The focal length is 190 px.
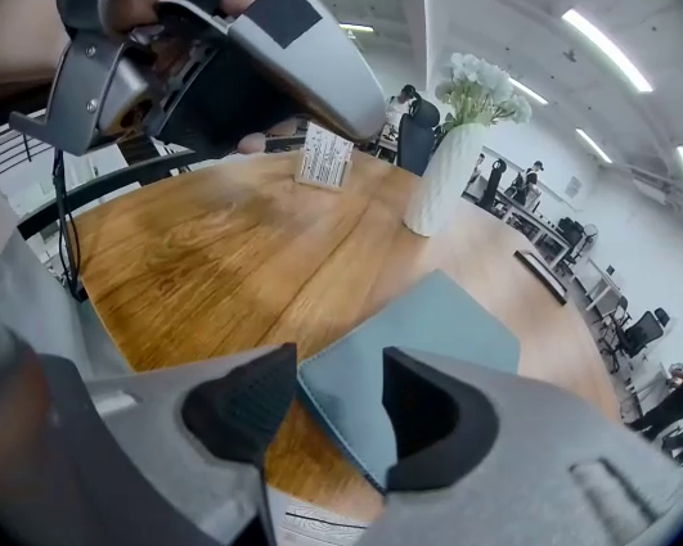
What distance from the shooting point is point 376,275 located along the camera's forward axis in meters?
0.224

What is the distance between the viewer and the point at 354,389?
125 millimetres

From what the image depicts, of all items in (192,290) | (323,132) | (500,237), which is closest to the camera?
(192,290)

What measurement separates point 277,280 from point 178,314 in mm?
88

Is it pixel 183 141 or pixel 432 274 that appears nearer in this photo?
pixel 183 141

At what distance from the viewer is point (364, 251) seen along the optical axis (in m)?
0.250

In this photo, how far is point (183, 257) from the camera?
0.513 feet

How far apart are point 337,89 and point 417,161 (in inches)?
49.61

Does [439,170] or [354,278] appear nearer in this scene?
[354,278]

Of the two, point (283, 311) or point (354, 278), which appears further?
point (354, 278)

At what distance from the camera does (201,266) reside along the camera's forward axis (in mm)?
158

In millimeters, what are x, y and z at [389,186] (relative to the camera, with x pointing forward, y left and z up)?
(498, -134, 237)

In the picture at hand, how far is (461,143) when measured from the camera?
0.727ft

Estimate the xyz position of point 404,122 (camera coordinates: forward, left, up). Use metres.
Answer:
(0.827, -0.343, 0.789)

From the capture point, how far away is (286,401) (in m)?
0.097

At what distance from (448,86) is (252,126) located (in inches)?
12.89

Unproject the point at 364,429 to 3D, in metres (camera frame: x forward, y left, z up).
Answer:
(0.107, -0.015, -0.100)

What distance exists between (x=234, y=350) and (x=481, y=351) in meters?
0.229

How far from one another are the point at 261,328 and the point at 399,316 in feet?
0.405

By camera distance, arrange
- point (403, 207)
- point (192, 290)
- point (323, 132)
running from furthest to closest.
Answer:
1. point (403, 207)
2. point (323, 132)
3. point (192, 290)

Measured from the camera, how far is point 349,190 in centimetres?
38.9

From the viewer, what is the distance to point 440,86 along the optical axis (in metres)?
0.220

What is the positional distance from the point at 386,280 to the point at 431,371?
146 millimetres
